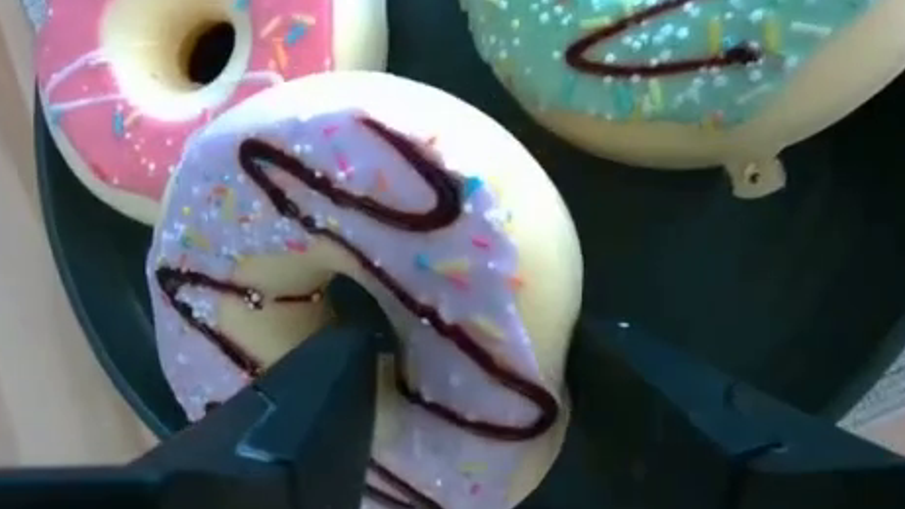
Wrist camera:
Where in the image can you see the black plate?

column 896, row 271

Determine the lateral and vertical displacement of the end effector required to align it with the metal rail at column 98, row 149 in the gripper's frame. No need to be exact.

metal rail not found

